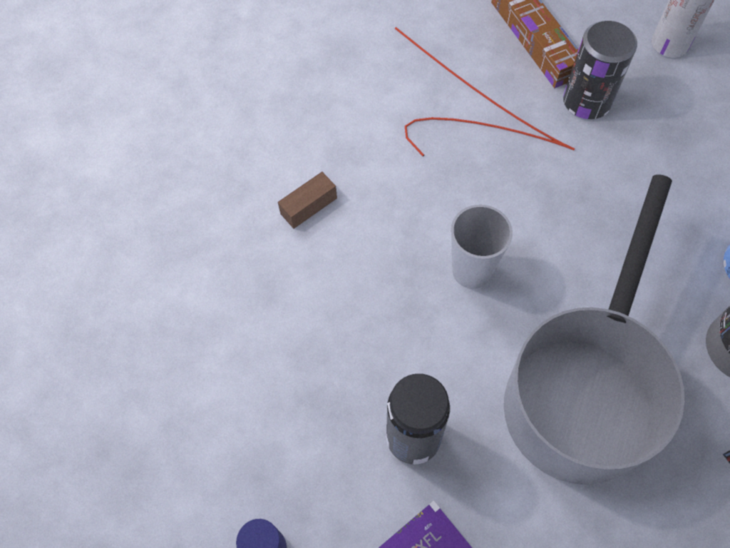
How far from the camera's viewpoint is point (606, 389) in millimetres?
867

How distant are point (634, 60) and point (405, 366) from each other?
0.558m

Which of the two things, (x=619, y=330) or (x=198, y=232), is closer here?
(x=619, y=330)

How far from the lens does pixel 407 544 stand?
2.603ft

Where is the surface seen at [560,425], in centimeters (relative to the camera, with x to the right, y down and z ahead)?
(21.7, 16.8, 85.1)

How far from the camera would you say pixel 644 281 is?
3.047ft

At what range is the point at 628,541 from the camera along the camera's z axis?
801 millimetres

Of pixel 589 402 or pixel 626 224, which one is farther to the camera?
pixel 626 224

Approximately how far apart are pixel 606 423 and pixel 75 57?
86.7 cm

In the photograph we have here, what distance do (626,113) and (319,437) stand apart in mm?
599

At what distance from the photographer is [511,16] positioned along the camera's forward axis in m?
1.086

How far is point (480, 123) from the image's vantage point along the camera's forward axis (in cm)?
103.0

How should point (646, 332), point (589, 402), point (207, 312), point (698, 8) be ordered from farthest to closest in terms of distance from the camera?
point (698, 8) > point (207, 312) > point (589, 402) > point (646, 332)

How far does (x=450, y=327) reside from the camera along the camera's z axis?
90.8 centimetres

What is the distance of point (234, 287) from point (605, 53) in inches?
20.98

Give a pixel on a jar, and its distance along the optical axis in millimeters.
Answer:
(416,418), 714 millimeters

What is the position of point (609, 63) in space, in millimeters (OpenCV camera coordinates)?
(296, -255, 929)

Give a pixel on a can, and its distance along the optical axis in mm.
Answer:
(599, 69), 942 mm

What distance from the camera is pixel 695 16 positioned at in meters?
1.001
